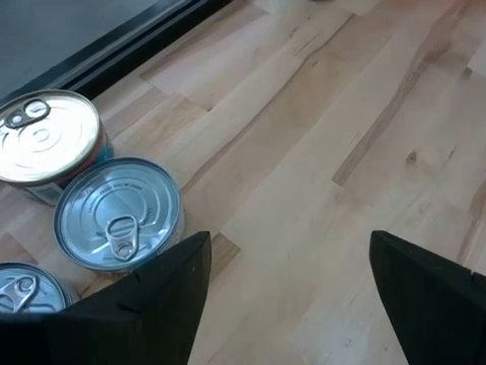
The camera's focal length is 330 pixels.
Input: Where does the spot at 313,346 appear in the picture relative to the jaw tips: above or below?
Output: below
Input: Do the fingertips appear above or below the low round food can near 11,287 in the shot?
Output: above
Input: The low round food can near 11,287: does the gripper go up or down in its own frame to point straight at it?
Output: down
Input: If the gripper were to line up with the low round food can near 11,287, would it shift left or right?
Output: left
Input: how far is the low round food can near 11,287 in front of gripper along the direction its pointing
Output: 7.0 centimeters
